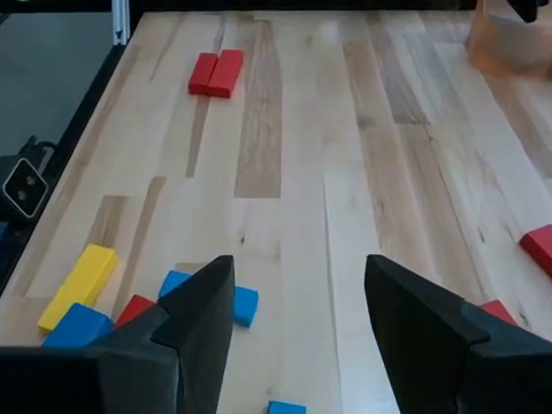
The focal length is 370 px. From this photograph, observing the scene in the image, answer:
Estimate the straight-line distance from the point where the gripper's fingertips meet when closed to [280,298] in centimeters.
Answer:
19.9

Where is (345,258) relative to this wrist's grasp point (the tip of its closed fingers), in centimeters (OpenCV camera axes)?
(5.3, 2.5, 21.6)

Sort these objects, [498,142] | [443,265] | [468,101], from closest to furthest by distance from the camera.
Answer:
1. [443,265]
2. [498,142]
3. [468,101]

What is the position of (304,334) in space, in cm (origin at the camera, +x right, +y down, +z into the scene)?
(2.1, 9.6, 28.3)

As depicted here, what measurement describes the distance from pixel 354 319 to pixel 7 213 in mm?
309

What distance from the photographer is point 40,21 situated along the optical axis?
8.101 ft

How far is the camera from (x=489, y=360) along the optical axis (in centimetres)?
5.6

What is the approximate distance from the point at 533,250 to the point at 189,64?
0.456m

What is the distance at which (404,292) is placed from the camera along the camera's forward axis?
8.1cm

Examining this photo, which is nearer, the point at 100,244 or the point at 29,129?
the point at 100,244

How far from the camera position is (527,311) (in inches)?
11.69

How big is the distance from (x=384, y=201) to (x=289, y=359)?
0.177 meters

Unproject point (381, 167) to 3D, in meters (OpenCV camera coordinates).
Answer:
(0.109, -0.041, 0.395)

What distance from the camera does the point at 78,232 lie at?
1.109 feet

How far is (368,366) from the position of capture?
26.9 cm

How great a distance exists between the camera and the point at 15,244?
0.326m

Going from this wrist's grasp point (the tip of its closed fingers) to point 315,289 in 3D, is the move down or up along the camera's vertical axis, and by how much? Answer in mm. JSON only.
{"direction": "down", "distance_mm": 48}

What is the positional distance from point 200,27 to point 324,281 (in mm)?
468

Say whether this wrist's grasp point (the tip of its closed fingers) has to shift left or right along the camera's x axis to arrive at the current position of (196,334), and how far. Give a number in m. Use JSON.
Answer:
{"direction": "left", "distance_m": 0.021}

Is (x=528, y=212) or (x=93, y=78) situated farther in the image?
(x=93, y=78)

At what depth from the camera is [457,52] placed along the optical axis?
1.770 feet

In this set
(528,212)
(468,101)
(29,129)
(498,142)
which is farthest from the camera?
(29,129)

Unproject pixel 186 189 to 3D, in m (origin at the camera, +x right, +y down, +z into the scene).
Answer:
(-0.089, -0.018, 0.373)

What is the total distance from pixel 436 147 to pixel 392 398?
0.879 ft

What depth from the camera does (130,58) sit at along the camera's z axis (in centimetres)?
52.8

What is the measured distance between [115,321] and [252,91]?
31.8 cm
